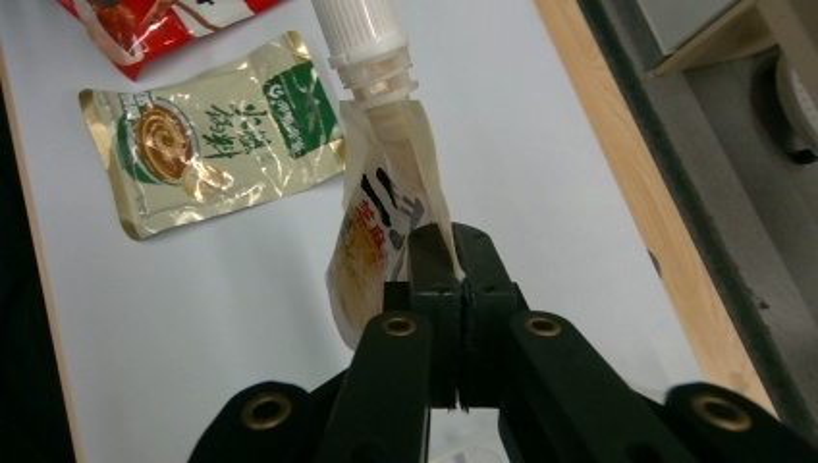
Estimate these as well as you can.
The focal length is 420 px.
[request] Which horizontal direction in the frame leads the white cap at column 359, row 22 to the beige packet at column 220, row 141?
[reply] Left.
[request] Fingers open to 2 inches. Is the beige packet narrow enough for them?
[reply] Nope.
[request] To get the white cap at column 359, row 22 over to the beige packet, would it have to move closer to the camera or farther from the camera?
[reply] Farther.
